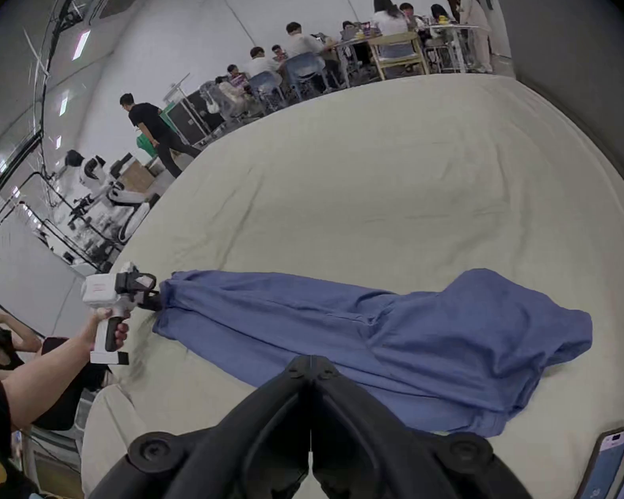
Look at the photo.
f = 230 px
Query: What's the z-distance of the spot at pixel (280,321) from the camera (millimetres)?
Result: The spot at pixel (280,321) sits about 287 mm away.
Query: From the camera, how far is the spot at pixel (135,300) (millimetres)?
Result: 369 mm.
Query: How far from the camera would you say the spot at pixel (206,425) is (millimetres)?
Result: That's 233 mm.
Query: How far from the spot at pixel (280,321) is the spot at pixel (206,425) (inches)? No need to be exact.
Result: They're about 8 in apart.
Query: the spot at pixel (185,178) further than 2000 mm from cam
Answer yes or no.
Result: No
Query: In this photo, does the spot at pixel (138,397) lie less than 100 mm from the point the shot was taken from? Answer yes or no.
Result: No
